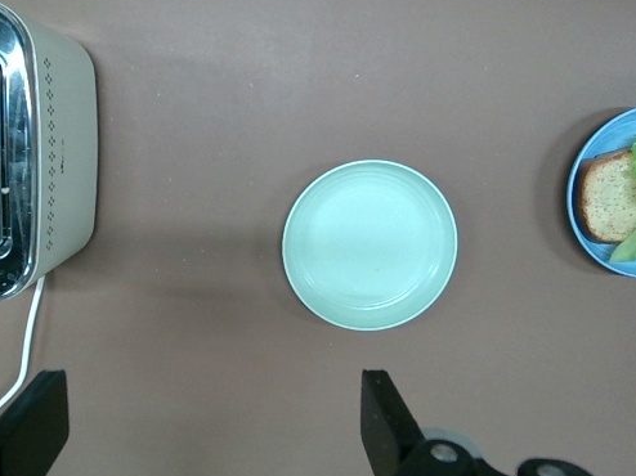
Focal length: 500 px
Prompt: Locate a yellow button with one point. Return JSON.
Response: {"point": null}

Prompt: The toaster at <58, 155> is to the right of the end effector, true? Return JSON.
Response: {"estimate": false}

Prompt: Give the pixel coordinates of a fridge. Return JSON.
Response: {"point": null}

